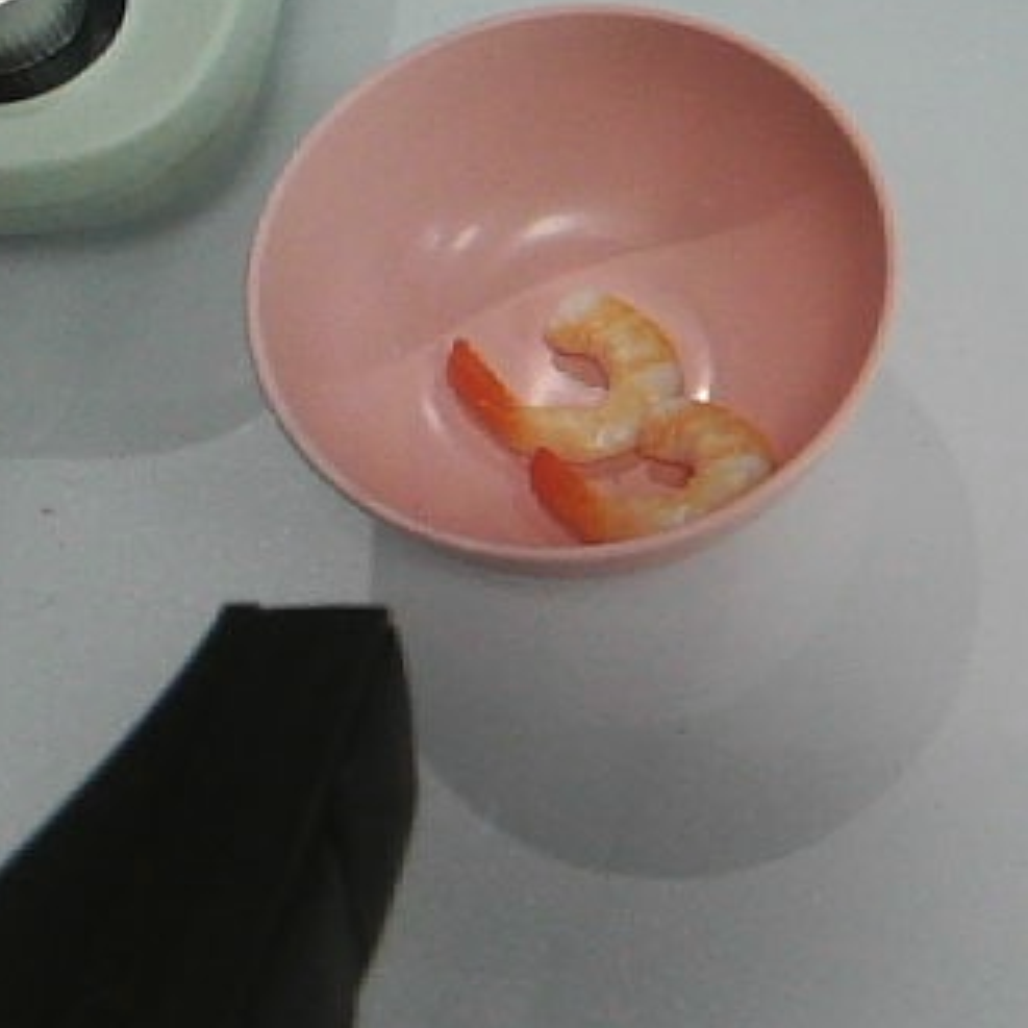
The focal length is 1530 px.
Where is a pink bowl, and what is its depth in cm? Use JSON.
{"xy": [632, 154], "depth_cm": 37.0}
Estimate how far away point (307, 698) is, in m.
0.099
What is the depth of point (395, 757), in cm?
10.8
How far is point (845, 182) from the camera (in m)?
0.336
